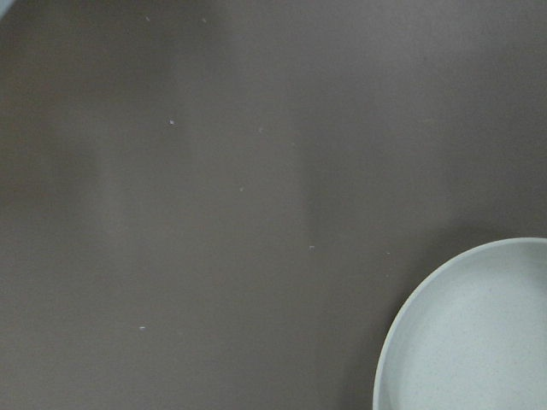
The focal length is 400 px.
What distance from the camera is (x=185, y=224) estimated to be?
0.257m

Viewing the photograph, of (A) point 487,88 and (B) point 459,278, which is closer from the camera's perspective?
(B) point 459,278

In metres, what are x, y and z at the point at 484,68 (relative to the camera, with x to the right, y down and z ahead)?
(0.150, -0.099, 0.283)

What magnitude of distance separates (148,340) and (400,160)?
0.202 metres

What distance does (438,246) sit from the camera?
0.869 ft

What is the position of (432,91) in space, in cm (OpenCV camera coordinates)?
(11.1, -8.1, 27.8)

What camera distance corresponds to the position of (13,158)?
257 millimetres

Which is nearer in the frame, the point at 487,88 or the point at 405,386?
the point at 405,386

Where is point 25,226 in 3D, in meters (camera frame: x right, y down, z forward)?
(-0.158, 0.012, 0.252)

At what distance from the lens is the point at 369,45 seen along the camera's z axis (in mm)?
280

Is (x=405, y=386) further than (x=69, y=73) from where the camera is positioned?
No

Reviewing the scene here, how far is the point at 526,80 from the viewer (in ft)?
0.929

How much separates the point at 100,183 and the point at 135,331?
0.319 ft

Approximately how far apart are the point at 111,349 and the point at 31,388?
0.170ft

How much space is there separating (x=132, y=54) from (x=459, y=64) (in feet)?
0.748

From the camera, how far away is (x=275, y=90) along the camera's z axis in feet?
0.893

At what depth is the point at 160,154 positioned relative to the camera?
262mm

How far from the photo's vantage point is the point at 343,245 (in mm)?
261

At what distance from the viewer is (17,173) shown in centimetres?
25.6

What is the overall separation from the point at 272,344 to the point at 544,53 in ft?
0.926

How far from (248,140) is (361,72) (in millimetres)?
93
